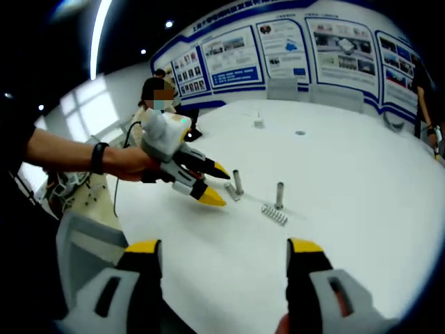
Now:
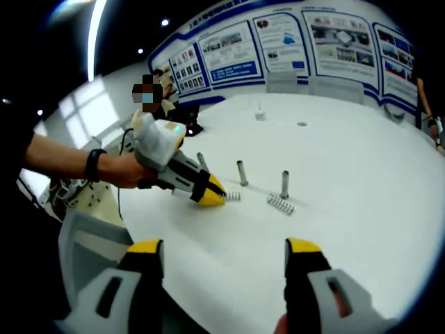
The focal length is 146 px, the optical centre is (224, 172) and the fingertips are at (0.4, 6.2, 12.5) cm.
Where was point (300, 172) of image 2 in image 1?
[295, 183]
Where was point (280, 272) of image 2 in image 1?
[280, 273]
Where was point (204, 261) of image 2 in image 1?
[202, 264]
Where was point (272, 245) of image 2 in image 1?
[267, 252]
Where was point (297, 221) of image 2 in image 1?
[290, 231]
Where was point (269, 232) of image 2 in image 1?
[265, 239]
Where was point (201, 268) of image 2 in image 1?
[199, 272]
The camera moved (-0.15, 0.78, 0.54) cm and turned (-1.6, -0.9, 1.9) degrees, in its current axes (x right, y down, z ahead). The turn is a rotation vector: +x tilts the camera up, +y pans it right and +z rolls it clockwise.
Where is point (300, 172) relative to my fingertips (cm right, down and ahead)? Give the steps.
In image 1: (295, 183)
Lens distortion: small
With the camera's turn undone = (295, 183) rotated by (1.6, 0.9, -1.9) degrees = (298, 177)
Shift in y = 177 - 172 = 5 px, too small to triangulate
Estimated depth ≈ 28.5 cm
Right of the camera ≈ 16.2 cm
Down from the camera ≈ 0.1 cm
From the fingertips = (right, down, depth) - fingertips = (16.2, 0.1, 28.5) - (0.4, 6.2, 12.5) = (15.8, -6.1, 16.0) cm
Would the fingertips close on that exact spot? no
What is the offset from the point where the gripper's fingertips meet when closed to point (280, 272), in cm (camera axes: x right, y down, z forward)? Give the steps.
In image 1: (280, 273)
Lens distortion: too large to triangulate
Estimated depth ≈ 15.2 cm
Right of the camera ≈ 7.5 cm
Down from the camera ≈ 13.4 cm
From the fingertips = (right, down, depth) - fingertips = (7.5, 13.4, 15.2) - (0.4, 6.2, 12.5) = (7.1, 7.2, 2.7) cm
Would the fingertips close on that exact spot? no
